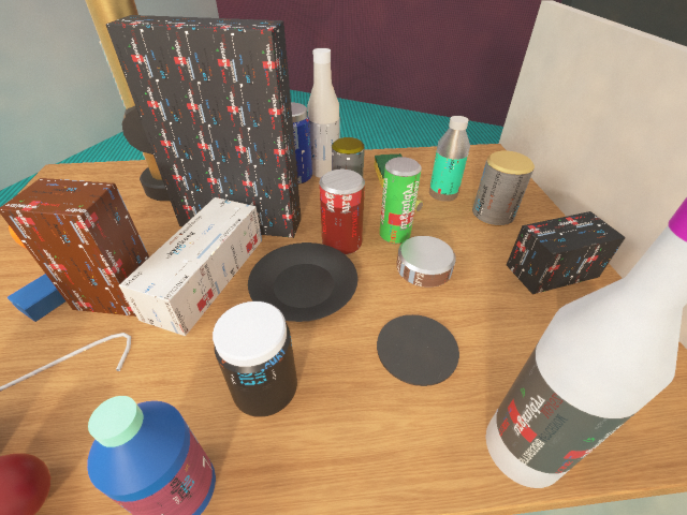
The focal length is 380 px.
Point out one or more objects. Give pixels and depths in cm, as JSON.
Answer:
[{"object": "bottle", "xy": [450, 161], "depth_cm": 66.4}, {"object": "box", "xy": [79, 240], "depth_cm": 42.3}, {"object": "plate", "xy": [304, 280], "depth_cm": 55.8}, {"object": "can", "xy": [398, 199], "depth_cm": 56.3}]

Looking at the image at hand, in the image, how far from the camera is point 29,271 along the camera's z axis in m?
0.575

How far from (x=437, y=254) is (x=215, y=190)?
1.170 feet

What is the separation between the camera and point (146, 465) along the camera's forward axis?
0.267 metres

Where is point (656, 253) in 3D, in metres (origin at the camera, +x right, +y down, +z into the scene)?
(0.173, -0.002, 0.209)

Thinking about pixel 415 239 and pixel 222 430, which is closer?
pixel 222 430

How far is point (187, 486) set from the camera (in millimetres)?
307

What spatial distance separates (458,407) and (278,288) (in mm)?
284

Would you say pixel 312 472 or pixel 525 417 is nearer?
pixel 525 417

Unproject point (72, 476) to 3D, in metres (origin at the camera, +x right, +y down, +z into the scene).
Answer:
(-0.264, 0.214, 0.368)

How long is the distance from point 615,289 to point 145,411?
33.6 cm

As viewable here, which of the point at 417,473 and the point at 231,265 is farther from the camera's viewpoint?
the point at 231,265

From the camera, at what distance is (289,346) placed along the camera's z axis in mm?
370

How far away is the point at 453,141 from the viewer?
647mm

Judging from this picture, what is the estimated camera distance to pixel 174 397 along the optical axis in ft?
1.404

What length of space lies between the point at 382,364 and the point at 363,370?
0.083 ft

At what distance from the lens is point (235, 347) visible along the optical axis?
13.51 inches

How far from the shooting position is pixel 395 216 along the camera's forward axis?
23.02 inches
